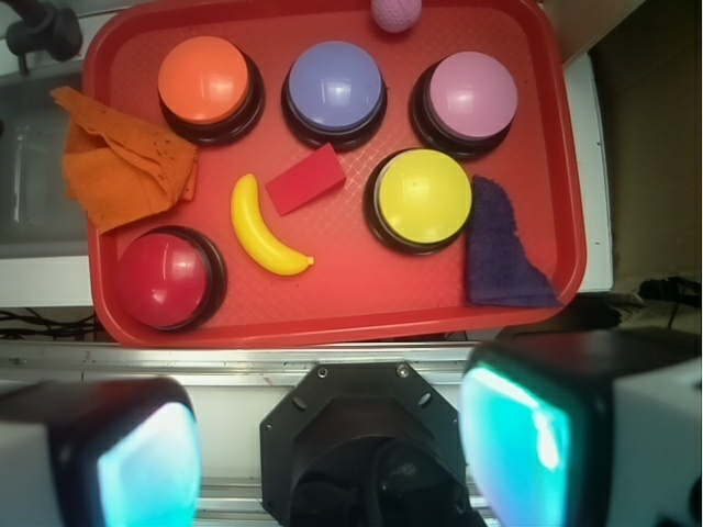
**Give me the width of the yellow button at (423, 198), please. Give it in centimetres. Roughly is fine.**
About 8 cm

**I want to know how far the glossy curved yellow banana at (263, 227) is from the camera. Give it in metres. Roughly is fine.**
About 0.29 m

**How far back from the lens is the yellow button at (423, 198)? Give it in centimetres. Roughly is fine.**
About 28 cm

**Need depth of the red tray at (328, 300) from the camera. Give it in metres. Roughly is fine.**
About 0.31 m

